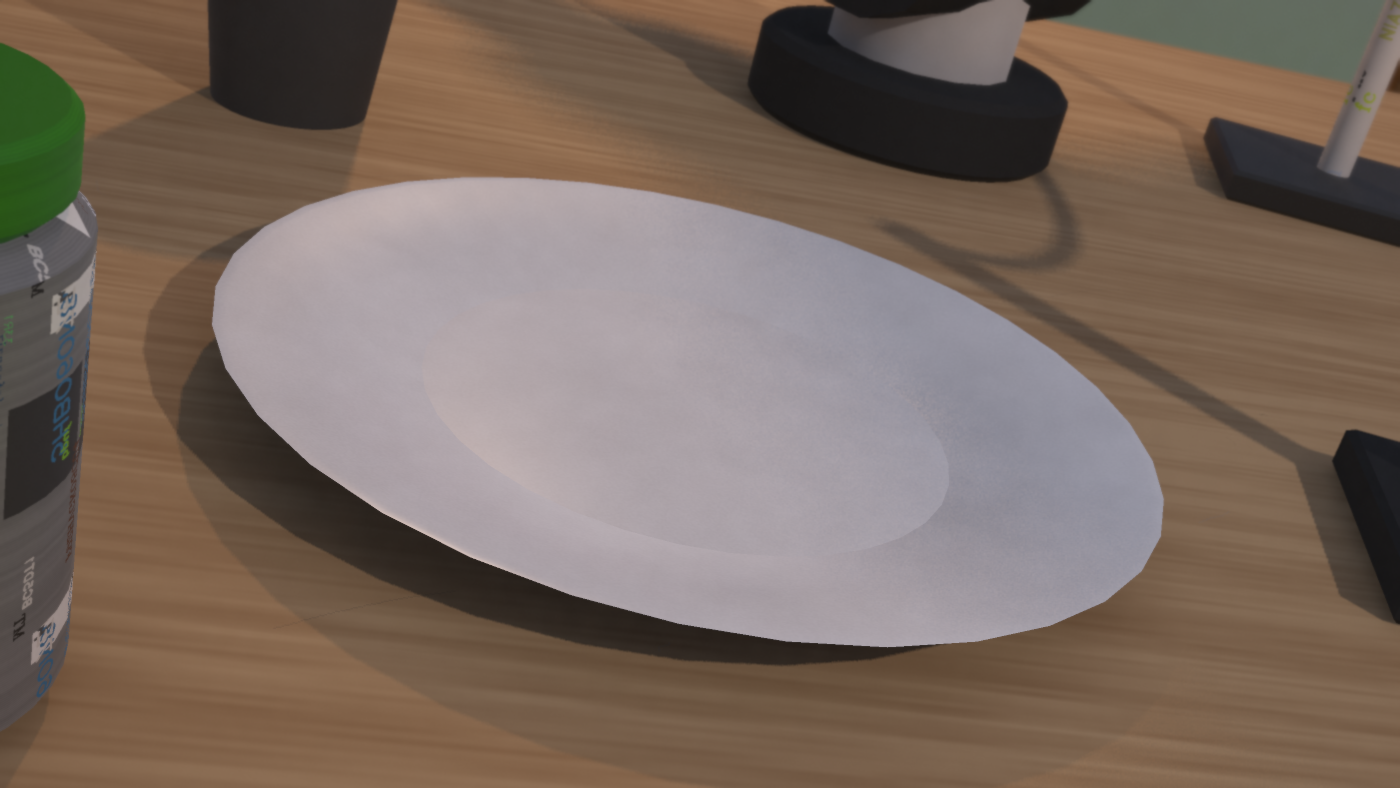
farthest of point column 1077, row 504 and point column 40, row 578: Point column 1077, row 504.
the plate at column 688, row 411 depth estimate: 16.8 inches.
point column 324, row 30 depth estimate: 21.4 inches.
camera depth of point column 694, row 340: 18.5 inches.
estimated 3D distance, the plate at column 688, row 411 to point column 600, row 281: 3.1 inches.
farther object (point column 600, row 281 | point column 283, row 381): Point column 600, row 281.
